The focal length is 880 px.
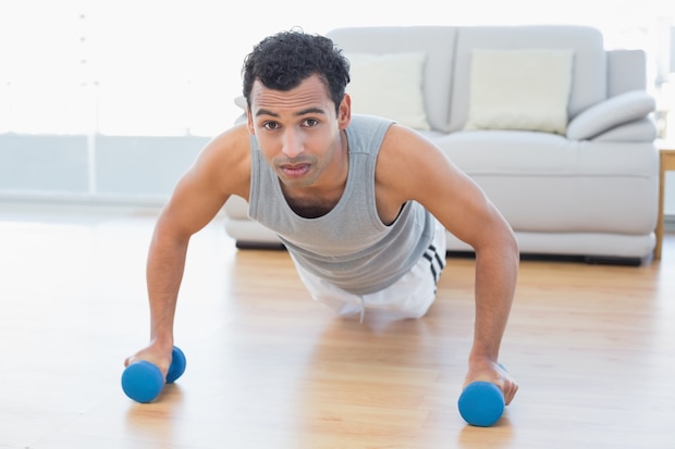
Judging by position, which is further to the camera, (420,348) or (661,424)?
(420,348)

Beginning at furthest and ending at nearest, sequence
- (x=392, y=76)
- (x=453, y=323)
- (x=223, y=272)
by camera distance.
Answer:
(x=392, y=76)
(x=223, y=272)
(x=453, y=323)

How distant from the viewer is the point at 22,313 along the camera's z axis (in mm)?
2783

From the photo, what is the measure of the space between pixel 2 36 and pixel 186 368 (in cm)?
390

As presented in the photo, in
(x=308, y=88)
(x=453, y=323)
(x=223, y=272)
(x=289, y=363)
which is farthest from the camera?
(x=223, y=272)

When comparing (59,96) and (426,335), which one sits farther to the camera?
(59,96)

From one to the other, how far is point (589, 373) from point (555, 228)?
146 centimetres

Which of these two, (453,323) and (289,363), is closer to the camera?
(289,363)

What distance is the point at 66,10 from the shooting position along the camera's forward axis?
5274 millimetres

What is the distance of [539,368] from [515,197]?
1428mm

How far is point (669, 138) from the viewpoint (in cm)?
463

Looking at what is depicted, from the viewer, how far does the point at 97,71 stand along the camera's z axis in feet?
17.4

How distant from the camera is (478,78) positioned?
166 inches

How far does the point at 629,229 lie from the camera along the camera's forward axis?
3526 millimetres

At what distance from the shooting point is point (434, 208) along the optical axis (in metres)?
1.93

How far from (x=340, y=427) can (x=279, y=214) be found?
0.51 meters

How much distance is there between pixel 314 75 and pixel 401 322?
1167mm

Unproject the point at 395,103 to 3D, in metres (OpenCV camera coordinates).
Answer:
(0.28, -0.58, 4.19)

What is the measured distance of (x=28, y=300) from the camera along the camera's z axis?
9.71 ft

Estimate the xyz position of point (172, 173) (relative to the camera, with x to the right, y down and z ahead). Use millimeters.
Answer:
(-971, -301, 5169)

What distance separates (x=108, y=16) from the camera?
5.22 metres

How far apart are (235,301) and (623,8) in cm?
285

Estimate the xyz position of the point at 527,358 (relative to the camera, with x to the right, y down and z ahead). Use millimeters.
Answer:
(505, 356, 2332)
